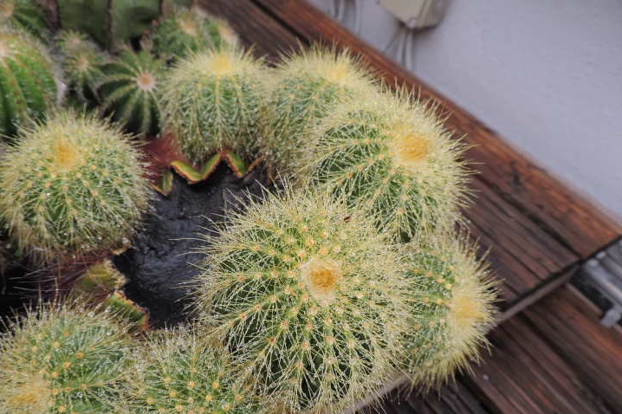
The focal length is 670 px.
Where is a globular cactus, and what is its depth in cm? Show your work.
Location: (307, 300)
Edges: (248, 209), (366, 396)
Span in the image = √((366 - 248)² + (396 - 209)²) = 221 px
Real span ≈ 12.0 cm
Distance from the camera = focal length · real span / span in the image = 670 · 12.0 / 221 = 36.4 cm
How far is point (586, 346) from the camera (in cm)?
52.2
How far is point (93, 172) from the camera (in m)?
0.413
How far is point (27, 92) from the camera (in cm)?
45.8
